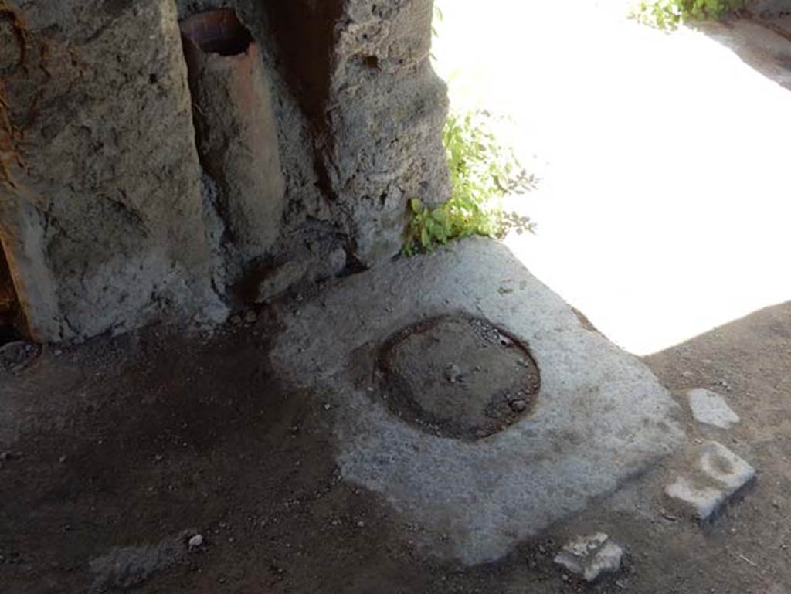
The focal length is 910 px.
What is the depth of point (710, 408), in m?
3.398
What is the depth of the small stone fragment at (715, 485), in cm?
307.0
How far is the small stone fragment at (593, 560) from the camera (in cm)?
281.4
